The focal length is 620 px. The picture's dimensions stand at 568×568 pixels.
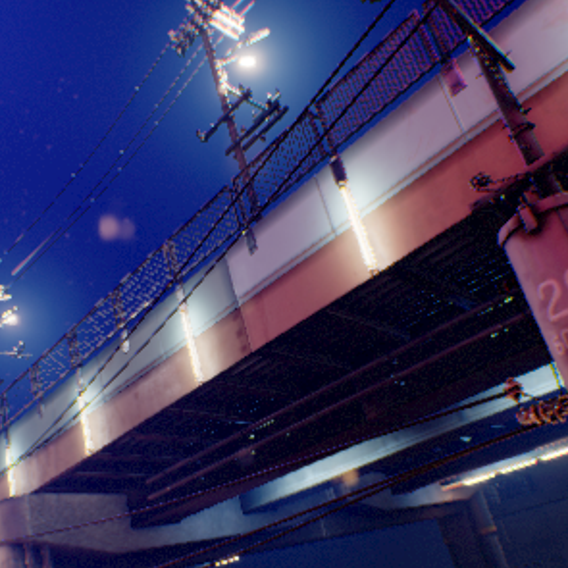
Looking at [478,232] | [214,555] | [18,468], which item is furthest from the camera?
[214,555]

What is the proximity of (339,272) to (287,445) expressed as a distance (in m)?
6.50

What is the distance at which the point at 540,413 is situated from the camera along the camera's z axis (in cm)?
419

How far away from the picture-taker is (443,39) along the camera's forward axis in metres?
11.1

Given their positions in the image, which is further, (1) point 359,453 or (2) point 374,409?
(1) point 359,453

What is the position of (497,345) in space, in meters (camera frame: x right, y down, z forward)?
(4.43, 1.38, 13.07)

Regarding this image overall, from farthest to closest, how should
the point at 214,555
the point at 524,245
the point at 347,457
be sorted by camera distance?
1. the point at 214,555
2. the point at 347,457
3. the point at 524,245

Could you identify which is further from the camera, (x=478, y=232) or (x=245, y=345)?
(x=245, y=345)

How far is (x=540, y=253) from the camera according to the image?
5.66 meters

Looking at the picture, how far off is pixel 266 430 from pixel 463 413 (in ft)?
20.7

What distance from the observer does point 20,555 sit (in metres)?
17.6

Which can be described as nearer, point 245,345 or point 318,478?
point 245,345

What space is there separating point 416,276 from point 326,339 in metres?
3.24

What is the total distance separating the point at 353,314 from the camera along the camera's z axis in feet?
42.9

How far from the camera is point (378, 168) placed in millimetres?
11618

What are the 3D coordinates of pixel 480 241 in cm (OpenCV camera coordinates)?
(359, -68, 1182)

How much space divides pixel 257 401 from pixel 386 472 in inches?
746

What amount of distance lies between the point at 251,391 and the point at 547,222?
1037 cm

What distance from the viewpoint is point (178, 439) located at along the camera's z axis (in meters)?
17.1

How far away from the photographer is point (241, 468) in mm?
17304

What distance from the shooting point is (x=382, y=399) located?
1465 centimetres

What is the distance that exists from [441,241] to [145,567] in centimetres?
1695

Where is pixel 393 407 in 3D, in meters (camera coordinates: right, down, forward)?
(2.57, 2.98, 14.41)
